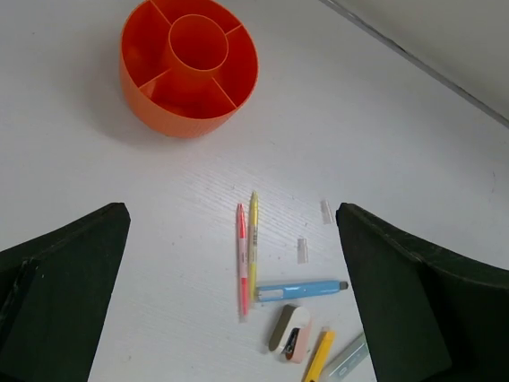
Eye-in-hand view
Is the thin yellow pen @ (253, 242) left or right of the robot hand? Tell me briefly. Right.
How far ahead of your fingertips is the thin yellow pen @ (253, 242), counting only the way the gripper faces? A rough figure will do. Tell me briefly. Close to 5 inches.
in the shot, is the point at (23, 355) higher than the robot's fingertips No.
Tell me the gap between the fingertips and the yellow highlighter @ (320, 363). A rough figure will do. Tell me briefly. About 15 inches.
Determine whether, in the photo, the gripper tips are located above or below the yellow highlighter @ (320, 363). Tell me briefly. In the photo, the gripper tips are above the yellow highlighter @ (320, 363).
